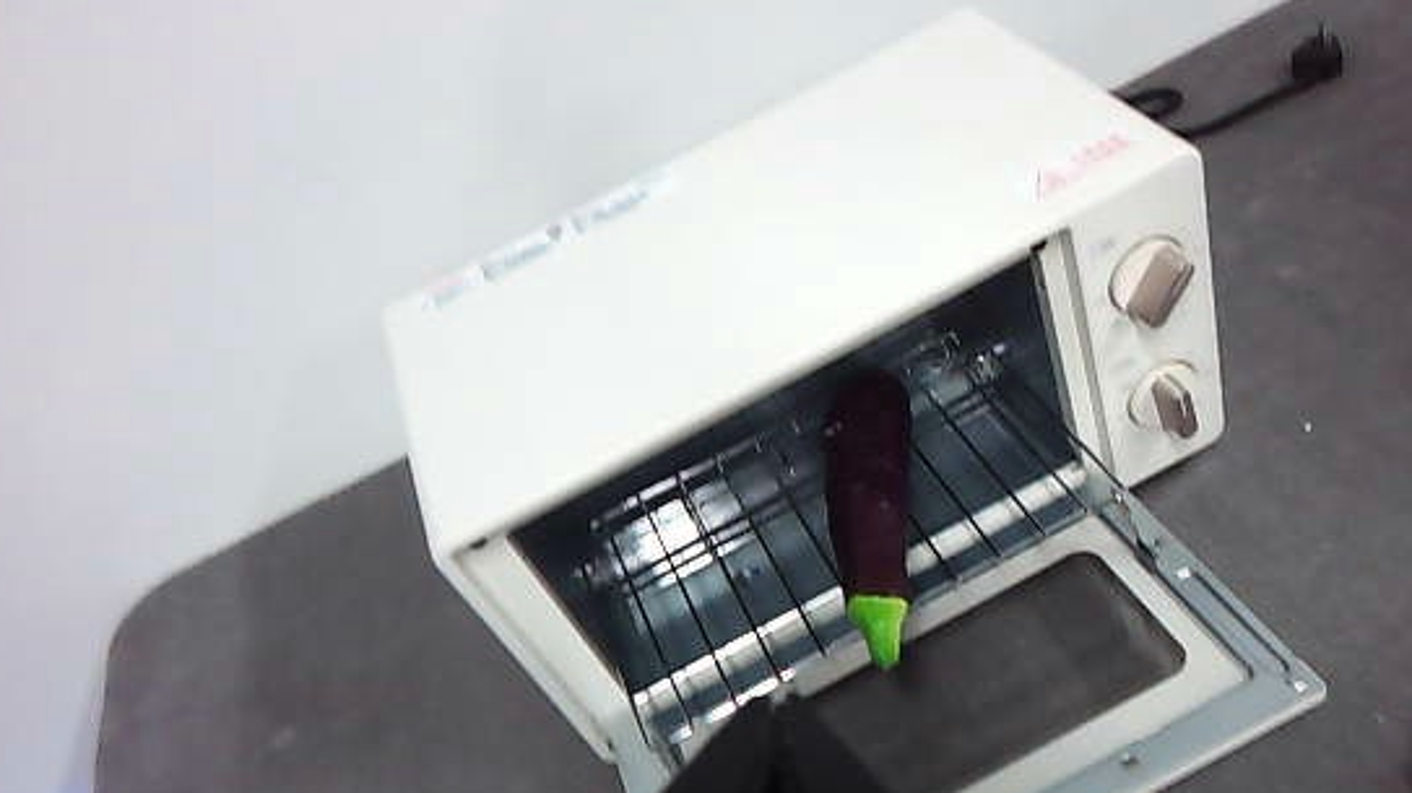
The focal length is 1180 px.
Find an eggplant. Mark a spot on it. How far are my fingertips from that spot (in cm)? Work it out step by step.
Where the fingertips would meet: at (783, 779), depth ≈ 12.3 cm
Eggplant: at (869, 474), depth ≈ 55.1 cm
Forward = object depth − fingertip depth = 55.1 − 12.3 = 42.8 cm
Right of the fingertips ≈ 4.4 cm
Down from the fingertips ≈ -4.0 cm
Total distance = √(forward² + right² + down²) = √(42.8² + 4.4² + (-4.0)²) = 43.2 cm
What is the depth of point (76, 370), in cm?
77.5
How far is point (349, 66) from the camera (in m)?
0.724
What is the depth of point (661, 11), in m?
0.768
